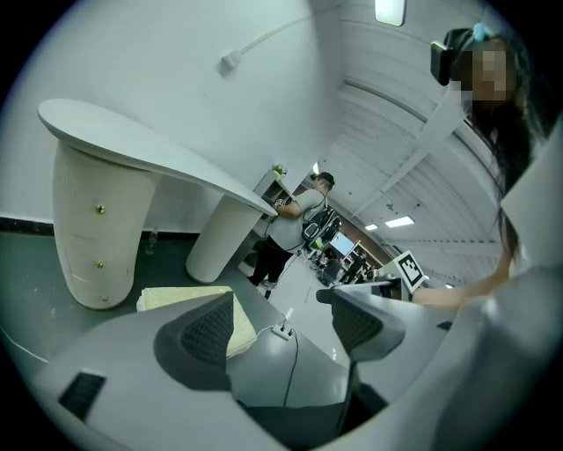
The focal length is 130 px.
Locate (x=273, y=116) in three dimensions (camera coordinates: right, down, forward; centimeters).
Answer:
(-7.7, -92.1, 94.4)

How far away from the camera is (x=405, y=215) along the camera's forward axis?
8.108ft

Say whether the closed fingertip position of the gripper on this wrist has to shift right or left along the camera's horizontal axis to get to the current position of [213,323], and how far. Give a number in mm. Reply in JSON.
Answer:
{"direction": "left", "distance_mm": 45}

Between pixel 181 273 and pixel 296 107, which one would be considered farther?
pixel 296 107

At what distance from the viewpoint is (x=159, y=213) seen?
743 mm

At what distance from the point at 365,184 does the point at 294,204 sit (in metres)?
2.807

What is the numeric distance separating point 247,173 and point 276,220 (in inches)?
21.22

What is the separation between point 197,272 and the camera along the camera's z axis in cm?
83.4

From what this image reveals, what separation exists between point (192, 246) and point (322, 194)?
133.4cm

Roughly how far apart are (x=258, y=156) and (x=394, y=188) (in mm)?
2727

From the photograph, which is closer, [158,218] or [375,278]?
[375,278]

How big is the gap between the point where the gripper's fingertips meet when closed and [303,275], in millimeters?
3219

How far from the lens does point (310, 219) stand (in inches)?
48.34

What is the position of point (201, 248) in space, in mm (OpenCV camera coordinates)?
(-539, 160, 806)

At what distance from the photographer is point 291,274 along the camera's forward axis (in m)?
2.692

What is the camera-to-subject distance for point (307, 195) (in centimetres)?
118.9

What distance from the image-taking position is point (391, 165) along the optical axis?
1.807 meters

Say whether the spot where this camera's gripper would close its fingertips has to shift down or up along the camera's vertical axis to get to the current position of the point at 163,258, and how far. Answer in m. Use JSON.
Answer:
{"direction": "down", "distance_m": 0.190}

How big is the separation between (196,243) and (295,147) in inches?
56.89

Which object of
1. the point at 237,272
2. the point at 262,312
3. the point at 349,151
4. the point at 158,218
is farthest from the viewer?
the point at 349,151

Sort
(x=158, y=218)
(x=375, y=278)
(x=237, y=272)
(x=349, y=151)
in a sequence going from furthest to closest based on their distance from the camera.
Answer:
(x=349, y=151) → (x=237, y=272) → (x=158, y=218) → (x=375, y=278)

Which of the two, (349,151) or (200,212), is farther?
(349,151)

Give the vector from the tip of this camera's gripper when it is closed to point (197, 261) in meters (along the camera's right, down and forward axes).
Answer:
(-0.600, 0.200, 0.712)

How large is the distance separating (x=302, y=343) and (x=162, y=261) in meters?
1.293

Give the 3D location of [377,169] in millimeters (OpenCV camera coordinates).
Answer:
(1899, -1105, 2198)

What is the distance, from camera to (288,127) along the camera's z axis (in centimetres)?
115.3

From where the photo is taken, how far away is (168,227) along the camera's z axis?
0.872 metres
